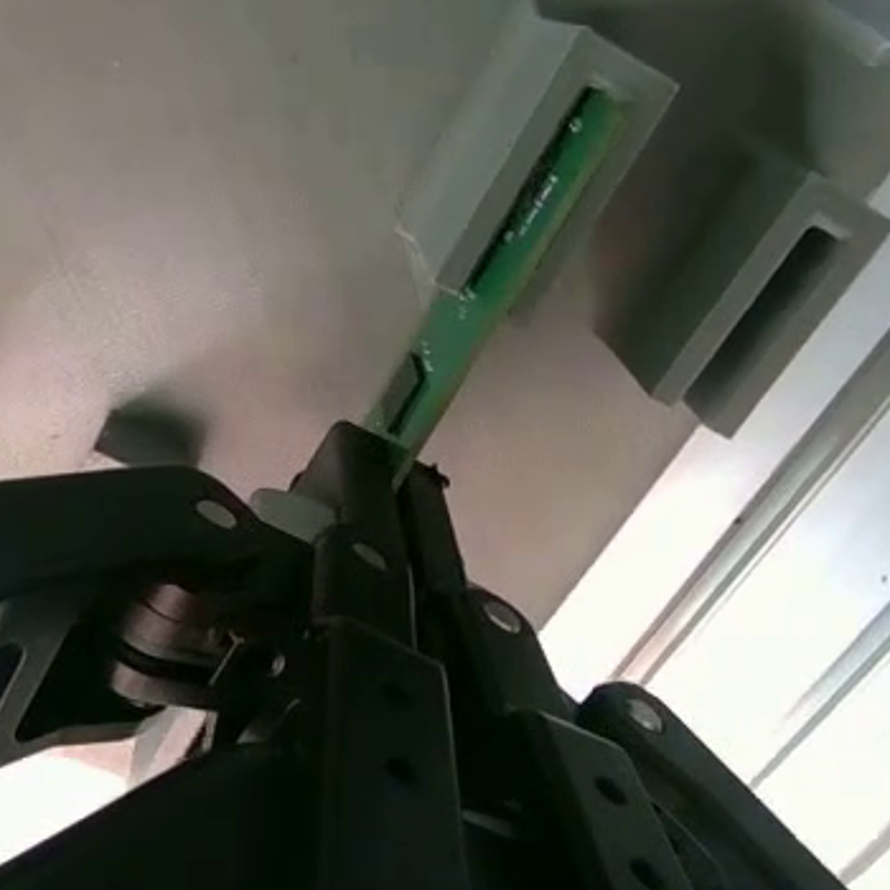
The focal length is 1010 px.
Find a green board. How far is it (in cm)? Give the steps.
Pixel: (456, 326)
Opposite edges: (389, 435), (606, 94)
Size in the image = √((606 − 389)² + (435 − 94)²) = 404 px
Physical size ≈ 5.6 cm
Depth = focal length × physical size / size in the image = 1010 × 5.6 / 404 = 14.0 cm
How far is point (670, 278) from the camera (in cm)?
15.1
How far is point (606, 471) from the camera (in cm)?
17.5
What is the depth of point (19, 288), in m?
0.157
